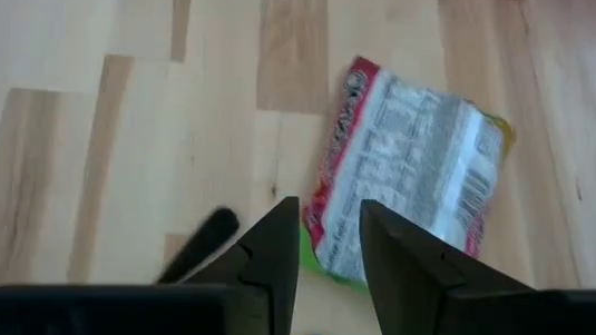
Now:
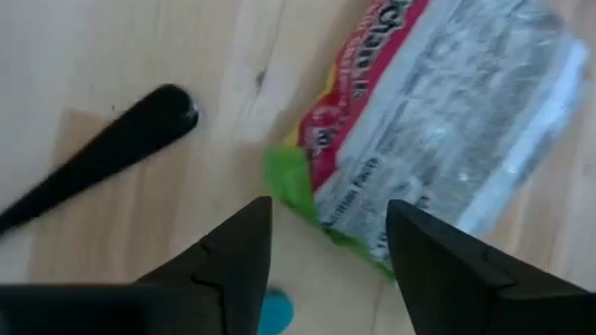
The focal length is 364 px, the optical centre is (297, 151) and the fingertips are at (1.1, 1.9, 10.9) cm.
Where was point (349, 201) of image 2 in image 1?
[335, 250]
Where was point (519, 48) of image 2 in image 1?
[429, 126]
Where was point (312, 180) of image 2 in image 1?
[312, 244]
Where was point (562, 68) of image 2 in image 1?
[465, 127]
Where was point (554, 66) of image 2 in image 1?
[458, 127]
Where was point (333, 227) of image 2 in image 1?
[331, 271]
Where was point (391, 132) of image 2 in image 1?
[350, 201]
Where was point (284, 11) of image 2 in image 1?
[279, 148]
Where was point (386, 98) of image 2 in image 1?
[344, 182]
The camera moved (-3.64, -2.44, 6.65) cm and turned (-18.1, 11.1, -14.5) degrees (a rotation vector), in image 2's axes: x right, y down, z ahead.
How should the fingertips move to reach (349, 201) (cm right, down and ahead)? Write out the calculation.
In image 1: (335, 250)
Lens distortion: small
Without the rotation = (335, 250) rotated by (18.1, -11.1, 14.5) degrees = (253, 131)
Shift in x = 253 - 349 = -96 px
Pixels from centre = 253 - 297 = -44 px
Depth = (focal length * move right - pixels from centre * move ahead) / shift = (364 * (-3.64) - (-44) * 6.65) / (-96) = (-1324.96 - (-292.6)) / (-96) = -1032.36 / (-96) = 10.8 cm
Right of the camera = (x - centre x) * depth / focal length = (349 - 297) * 10.8 / 364 = 1.5 cm
Down from the camera = (y - centre y) * depth / focal length = (201 - 151) * 10.8 / 364 = 1.5 cm
Offset = (right, down, depth) - fingertips = (1.5, 1.5, 10.8) - (1.1, 1.9, 10.9) = (0.4, -0.4, -0.1) cm
If I closed now, would that point be between the fingertips? yes
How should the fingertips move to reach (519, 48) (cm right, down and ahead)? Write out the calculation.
In image 1: (429, 126)
Lens distortion: small
Without the rotation = (429, 126) rotated by (18.1, -11.1, 14.5) degrees = (376, 36)
Shift in x = 376 - 519 = -143 px
Pixels from centre = 376 - 297 = 79 px
Depth = (focal length * move right - pixels from centre * move ahead) / shift = (364 * (-3.64) - 79 * 6.65) / (-143) = (-1324.96 - 525.35) / (-143) = -1850.31 / (-143) = 12.9 cm
Right of the camera = (x - centre x) * depth / focal length = (519 - 297) * 12.9 / 364 = 7.9 cm
Down from the camera = (y - centre y) * depth / focal length = (48 - 151) * 12.9 / 364 = -3.7 cm
Offset = (right, down, depth) - fingertips = (7.9, -3.7, 12.9) - (1.1, 1.9, 10.9) = (6.8, -5.6, 2.0) cm
If I closed now, would that point be between the fingertips? no
